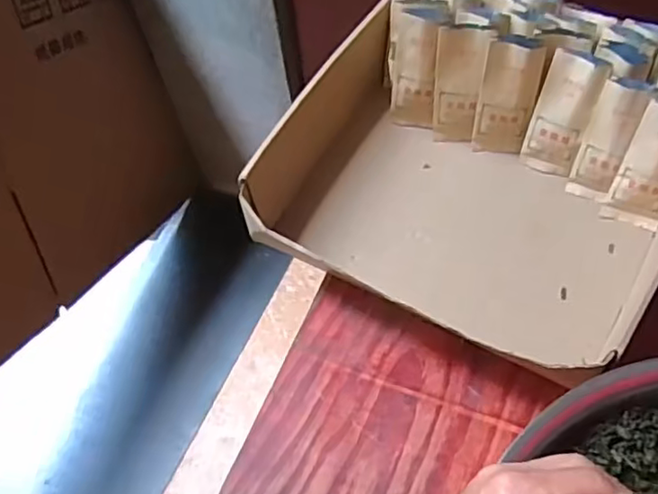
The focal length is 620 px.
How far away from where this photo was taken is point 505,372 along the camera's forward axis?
48.7 cm

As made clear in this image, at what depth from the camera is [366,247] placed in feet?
1.83

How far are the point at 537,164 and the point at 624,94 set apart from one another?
10.6 cm

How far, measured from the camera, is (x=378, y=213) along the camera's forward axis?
58.0cm

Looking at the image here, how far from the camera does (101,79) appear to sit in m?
0.97

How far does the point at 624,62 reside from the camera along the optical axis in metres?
0.52

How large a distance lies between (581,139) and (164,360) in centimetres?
83.6

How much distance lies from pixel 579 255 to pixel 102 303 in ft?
2.80

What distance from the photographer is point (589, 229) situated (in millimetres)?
554

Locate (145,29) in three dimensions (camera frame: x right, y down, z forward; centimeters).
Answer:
(-27.5, -32.2, 99.9)

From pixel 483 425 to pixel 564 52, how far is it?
320 mm

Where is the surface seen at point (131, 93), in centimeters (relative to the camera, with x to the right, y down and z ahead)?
(-30.8, -23.5, 102.7)

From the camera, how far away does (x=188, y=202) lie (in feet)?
3.96

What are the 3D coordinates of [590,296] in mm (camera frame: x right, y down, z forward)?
(224, 44, 514)

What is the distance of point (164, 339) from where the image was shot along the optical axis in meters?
1.14

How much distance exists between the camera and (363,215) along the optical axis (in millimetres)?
578

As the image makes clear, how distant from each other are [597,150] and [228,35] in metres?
0.56
